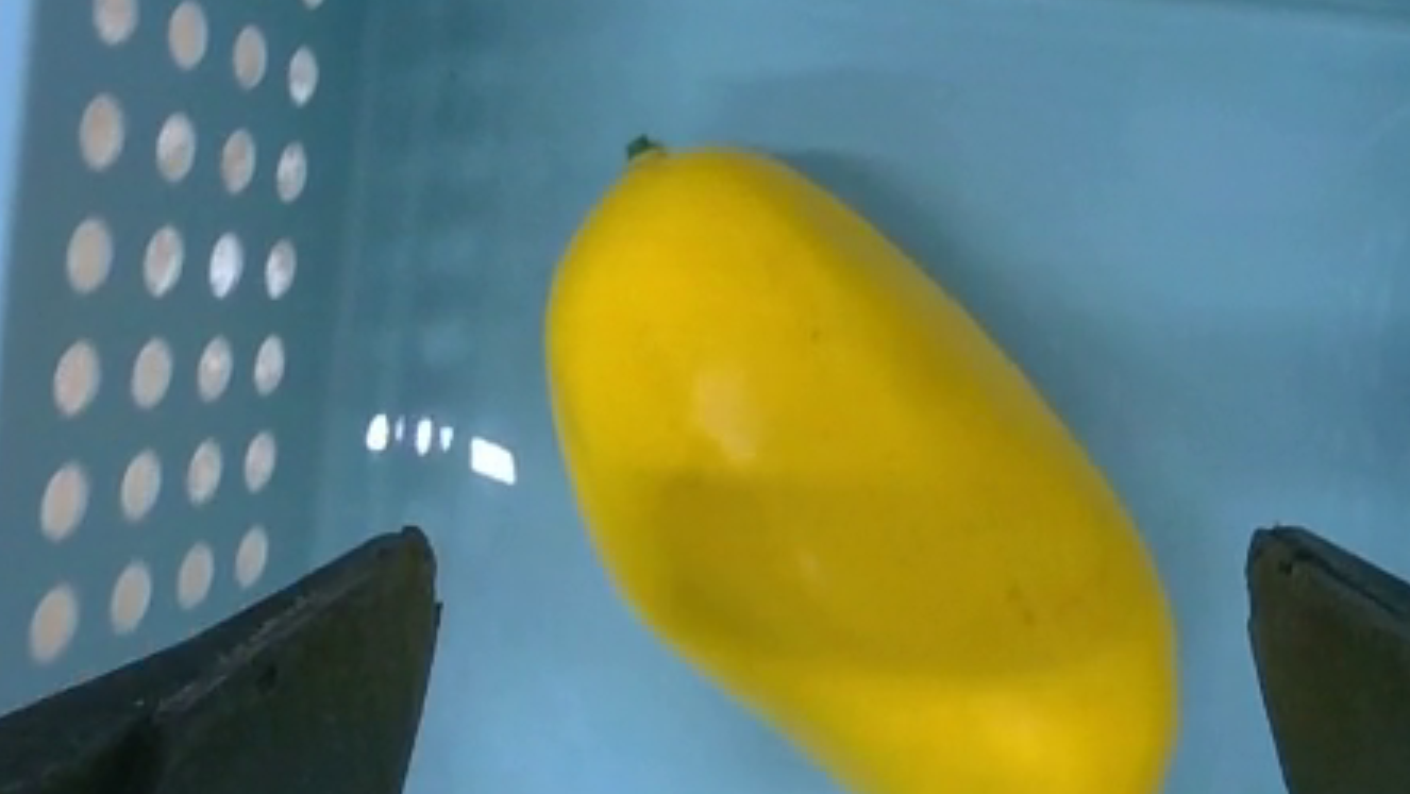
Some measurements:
* **depth of the large yellow fruit at column 866, row 537:** 178 mm
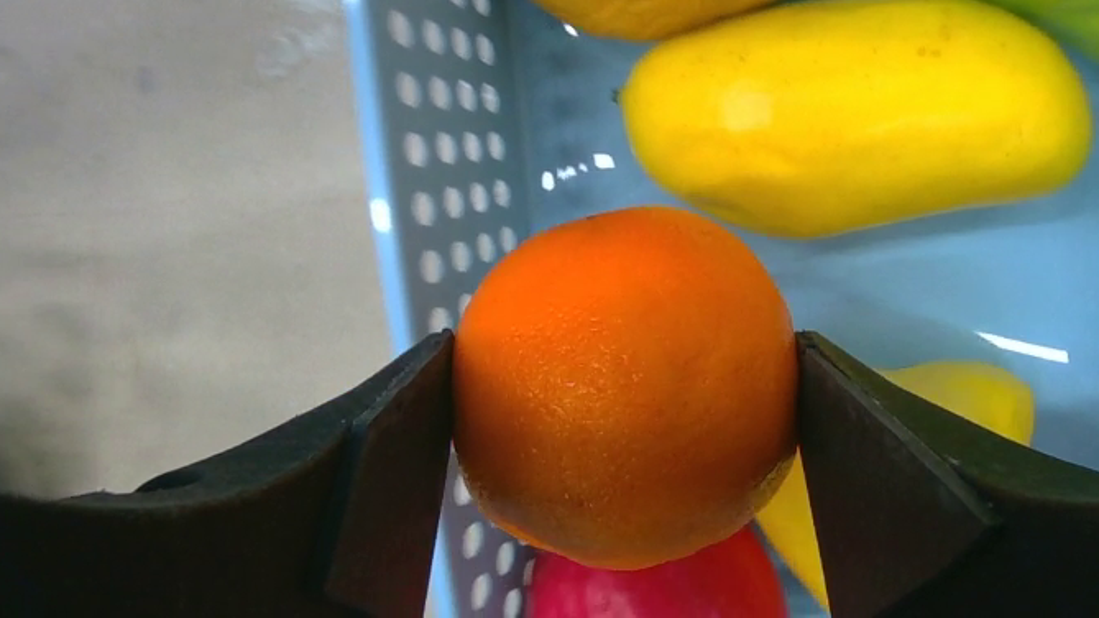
* **depth of the round orange toy fruit at column 625, row 350:** 120 mm
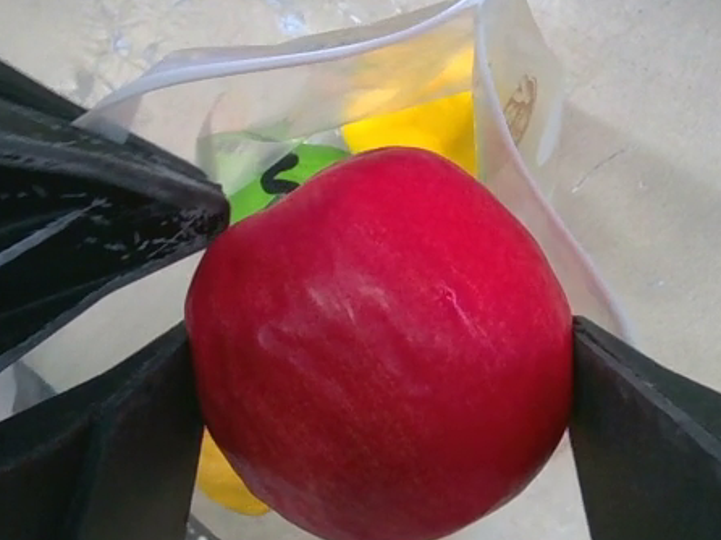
* **depth of the red fruit at column 380, row 322:** 109 mm
